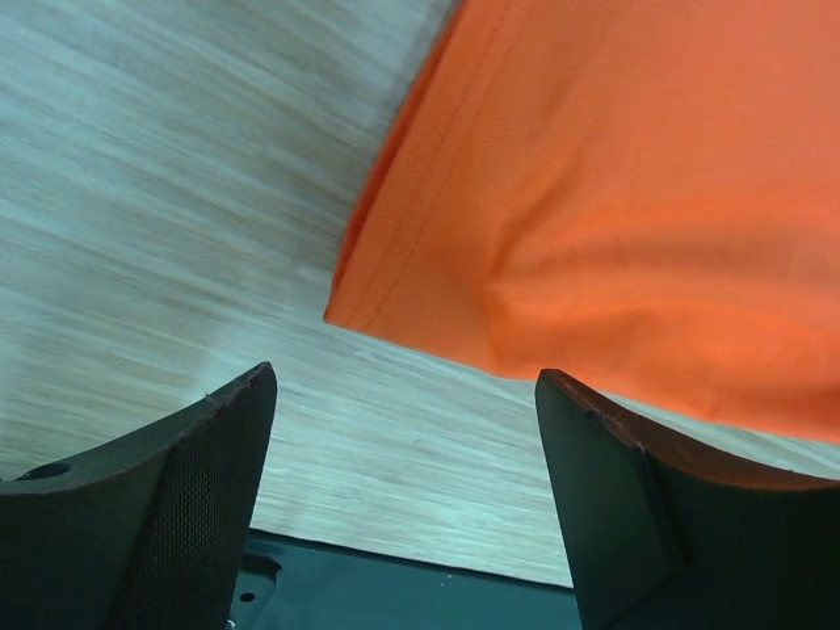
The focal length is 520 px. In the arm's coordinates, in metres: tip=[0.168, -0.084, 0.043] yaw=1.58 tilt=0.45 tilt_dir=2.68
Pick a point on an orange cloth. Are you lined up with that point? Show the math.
Orange cloth: pixel (599, 200)
Where the gripper would land: (390, 328)
Offset right in the picture ~ 0.072 m
Offset up in the picture ~ 0.041 m
Picture right, in the arm's axes = (cos(yaw), sin(yaw)) = (cos(1.58), sin(1.58)) = (-0.009, 1.000)
Picture up, in the arm's axes = (-sin(yaw), cos(yaw)) = (-1.000, -0.009)
Move = offset right * picture right + offset up * picture up = 0.072 * (-0.009, 1.000) + 0.041 * (-1.000, -0.009) = (-0.042, 0.072) m
New position = tip + move = (0.168, -0.084) + (-0.042, 0.072) = (0.126, -0.012) m
Distance to move = sqrt((-0.042)**2 + 0.072**2) = 0.083 m
Lined up (within 0.02 m)? 0.083 >= 0.02, so no
